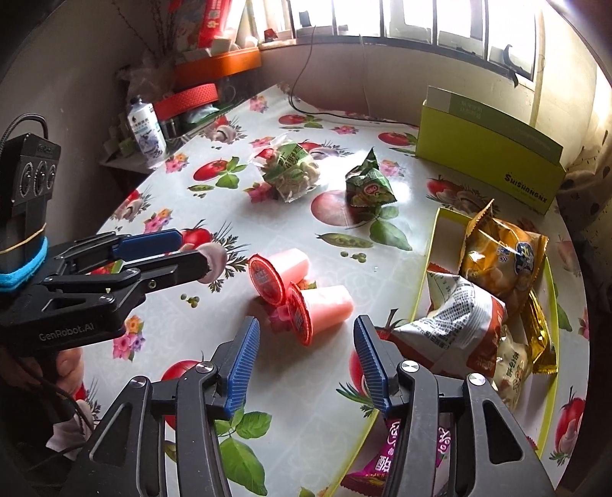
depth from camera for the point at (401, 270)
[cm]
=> ~21.0 cm
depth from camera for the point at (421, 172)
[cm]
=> ~31.3 cm
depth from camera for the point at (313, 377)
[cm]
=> ~16.1 cm
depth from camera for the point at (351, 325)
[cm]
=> ~18.3 cm
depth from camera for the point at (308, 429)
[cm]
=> ~13.6 cm
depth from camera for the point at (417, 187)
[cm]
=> ~29.0 cm
